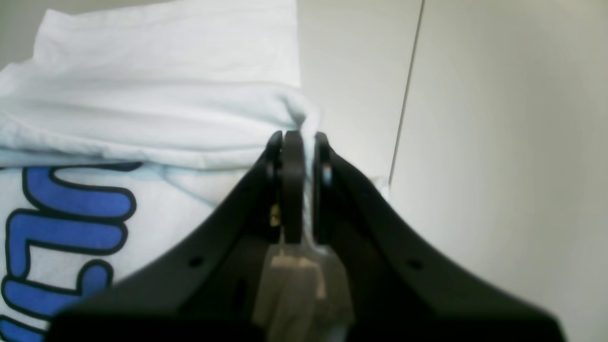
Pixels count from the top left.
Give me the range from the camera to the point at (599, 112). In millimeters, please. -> 155 mm.
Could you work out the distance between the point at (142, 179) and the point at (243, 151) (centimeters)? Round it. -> 6 cm.
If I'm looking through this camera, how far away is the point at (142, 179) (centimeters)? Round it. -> 13 cm.
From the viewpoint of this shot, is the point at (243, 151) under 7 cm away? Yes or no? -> No.
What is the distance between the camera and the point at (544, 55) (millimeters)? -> 163 mm.
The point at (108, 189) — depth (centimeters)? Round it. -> 14 cm.
